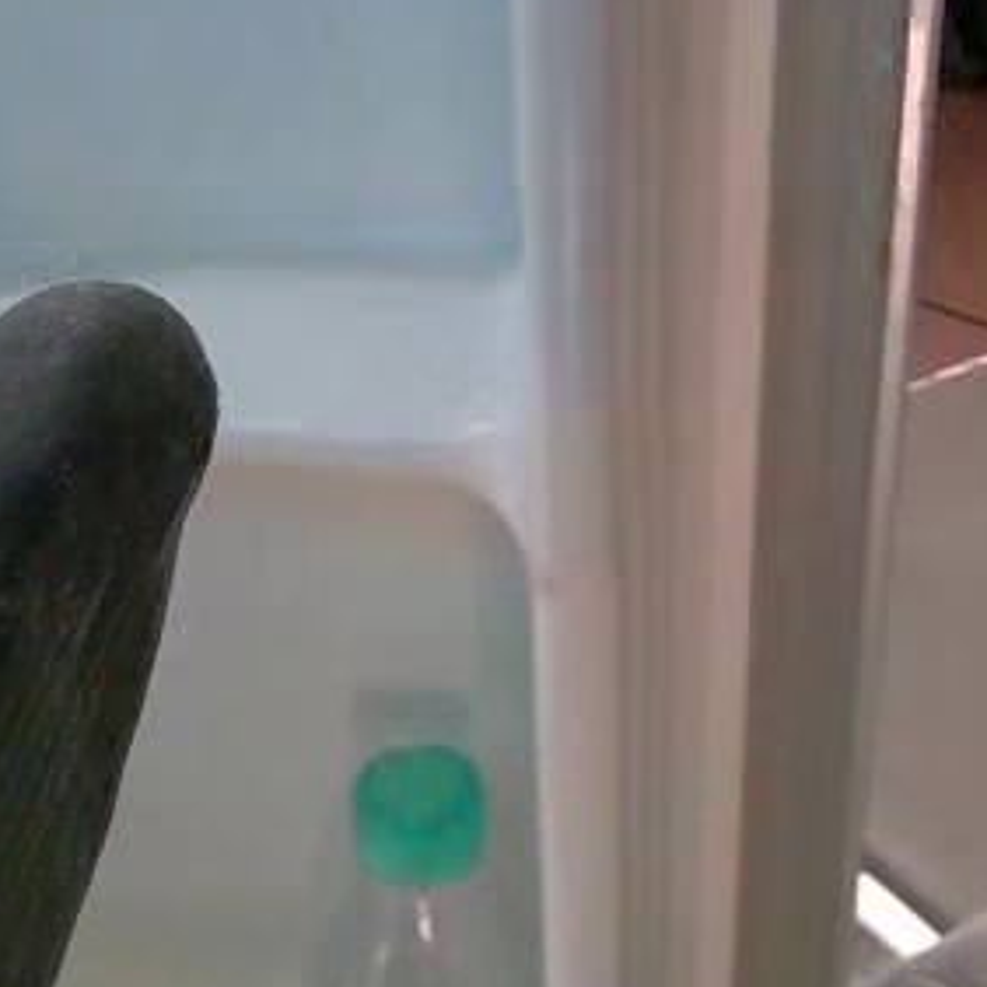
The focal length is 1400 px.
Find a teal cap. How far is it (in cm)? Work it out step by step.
Pixel: (421, 799)
Opposite edges: (418, 747), (418, 883)
Span in the image = 883 - 747 = 136 px
Actual span: about 3.0 cm
Distance = focal length * actual span / span in the image = 1400 * 3.0 / 136 = 30.9 cm
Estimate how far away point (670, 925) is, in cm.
27.0
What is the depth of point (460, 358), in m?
0.245
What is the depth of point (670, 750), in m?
0.251
